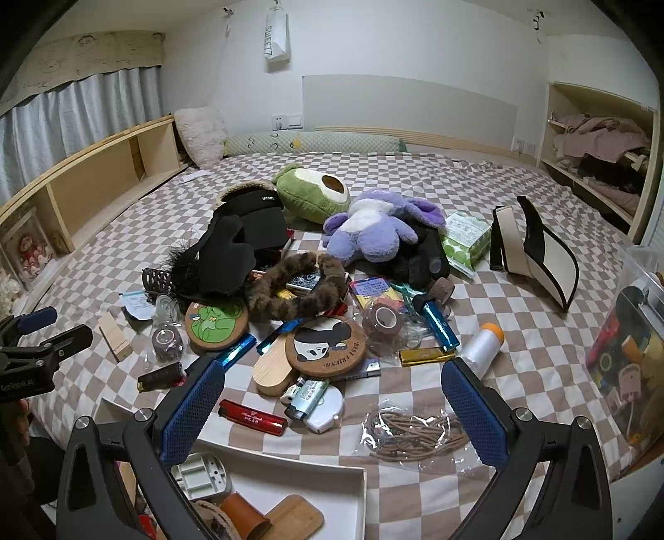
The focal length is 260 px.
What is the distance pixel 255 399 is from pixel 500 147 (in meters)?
1.59

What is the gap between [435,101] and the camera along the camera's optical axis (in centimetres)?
97.8

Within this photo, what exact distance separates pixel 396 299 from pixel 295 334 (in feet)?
0.52

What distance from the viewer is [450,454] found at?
0.665 ft

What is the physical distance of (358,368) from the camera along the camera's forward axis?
29.4cm

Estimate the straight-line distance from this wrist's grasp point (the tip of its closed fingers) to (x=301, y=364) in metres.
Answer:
0.16

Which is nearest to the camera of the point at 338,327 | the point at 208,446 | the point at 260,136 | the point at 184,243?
the point at 208,446

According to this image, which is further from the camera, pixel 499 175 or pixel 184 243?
pixel 499 175

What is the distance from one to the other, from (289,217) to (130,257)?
1.430 ft

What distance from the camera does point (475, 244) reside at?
0.43m

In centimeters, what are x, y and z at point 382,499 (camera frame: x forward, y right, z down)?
(17.6, 4.5, 20.1)

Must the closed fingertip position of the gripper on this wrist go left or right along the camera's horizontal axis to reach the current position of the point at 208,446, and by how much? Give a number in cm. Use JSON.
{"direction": "left", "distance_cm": 12.1}

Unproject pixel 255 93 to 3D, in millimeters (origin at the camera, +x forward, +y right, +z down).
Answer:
(1020, -415, -1007)

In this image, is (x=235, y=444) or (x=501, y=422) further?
(x=235, y=444)

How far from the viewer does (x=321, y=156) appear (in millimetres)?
1047

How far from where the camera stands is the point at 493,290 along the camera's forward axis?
1.295ft

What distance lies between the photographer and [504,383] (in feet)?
0.85

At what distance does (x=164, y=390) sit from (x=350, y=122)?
4.357 feet

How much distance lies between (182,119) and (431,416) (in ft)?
4.40

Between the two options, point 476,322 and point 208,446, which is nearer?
point 208,446

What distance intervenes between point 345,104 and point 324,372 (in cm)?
127.5

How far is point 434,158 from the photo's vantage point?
100.5 cm

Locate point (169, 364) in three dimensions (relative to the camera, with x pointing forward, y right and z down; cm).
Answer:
(30.1, -23.8, 11.2)

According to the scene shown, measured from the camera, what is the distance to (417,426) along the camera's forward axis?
0.23 m

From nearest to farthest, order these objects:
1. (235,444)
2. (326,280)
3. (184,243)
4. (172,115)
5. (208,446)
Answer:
(208,446)
(235,444)
(326,280)
(184,243)
(172,115)

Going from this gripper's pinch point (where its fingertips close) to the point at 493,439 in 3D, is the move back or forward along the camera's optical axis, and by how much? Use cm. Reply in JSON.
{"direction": "back", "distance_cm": 6.7}

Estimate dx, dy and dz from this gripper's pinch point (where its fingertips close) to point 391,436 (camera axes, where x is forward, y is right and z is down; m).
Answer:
(0.099, 0.058, 0.120)
